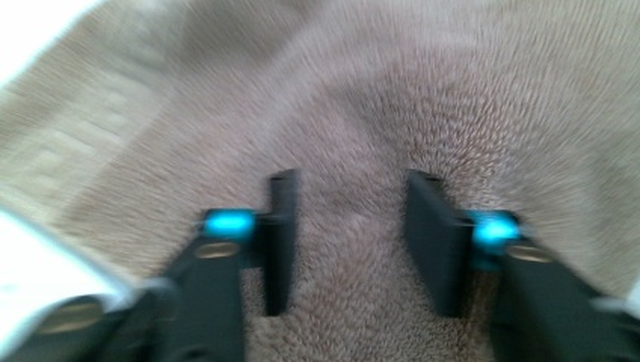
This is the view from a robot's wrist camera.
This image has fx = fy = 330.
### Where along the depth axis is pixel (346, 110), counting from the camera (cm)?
16.0 cm.

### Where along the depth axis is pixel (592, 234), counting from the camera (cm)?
11.9 cm.

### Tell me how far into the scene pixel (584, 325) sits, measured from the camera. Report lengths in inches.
2.1 in.

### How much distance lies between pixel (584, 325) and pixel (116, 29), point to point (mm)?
258 mm.

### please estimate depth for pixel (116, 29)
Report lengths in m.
0.204 m.

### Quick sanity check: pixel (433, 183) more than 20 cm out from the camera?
No.

